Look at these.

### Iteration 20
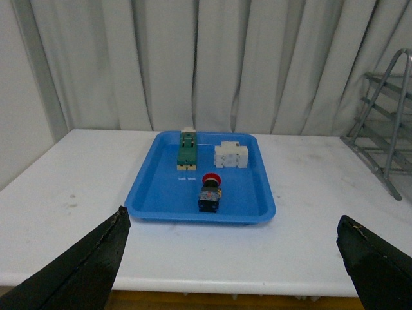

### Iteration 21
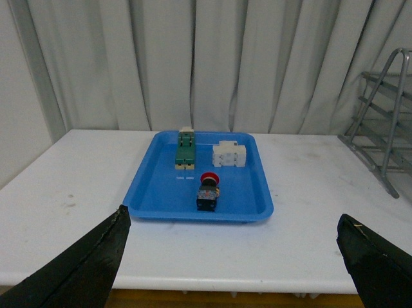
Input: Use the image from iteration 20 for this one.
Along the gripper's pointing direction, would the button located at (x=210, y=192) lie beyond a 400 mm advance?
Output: No
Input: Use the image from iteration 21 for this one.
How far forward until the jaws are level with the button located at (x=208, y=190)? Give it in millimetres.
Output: Around 310 mm
